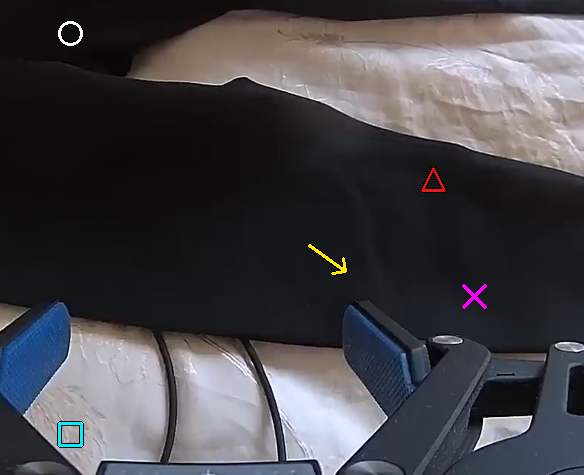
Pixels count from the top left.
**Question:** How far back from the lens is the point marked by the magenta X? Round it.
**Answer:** Approximately 0.32 meters

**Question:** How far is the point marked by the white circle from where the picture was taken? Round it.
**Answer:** Approximately 0.31 meters

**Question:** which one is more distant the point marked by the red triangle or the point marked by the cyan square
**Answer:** The point marked by the red triangle

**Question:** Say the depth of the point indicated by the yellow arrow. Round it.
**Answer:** Approximately 0.31 meters

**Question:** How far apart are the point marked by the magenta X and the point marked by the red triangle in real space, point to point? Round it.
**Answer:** Approximately 0.07 meters

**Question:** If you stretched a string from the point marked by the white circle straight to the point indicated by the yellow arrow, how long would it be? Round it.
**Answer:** Approximately 0.22 meters

